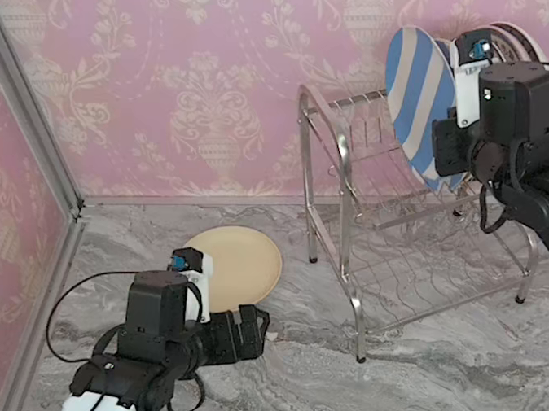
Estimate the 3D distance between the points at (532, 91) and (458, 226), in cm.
68.6
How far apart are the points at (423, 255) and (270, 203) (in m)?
0.332
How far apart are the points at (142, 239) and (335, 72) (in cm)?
49.0
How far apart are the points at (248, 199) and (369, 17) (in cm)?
46.5
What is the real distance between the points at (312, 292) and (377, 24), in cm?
46.9
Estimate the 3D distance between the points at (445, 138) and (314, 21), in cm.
43.5
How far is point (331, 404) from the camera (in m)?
0.952
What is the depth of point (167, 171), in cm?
122.7
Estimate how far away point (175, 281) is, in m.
0.647
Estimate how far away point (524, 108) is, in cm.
51.6
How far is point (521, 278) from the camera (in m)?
1.031
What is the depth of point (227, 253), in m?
1.125
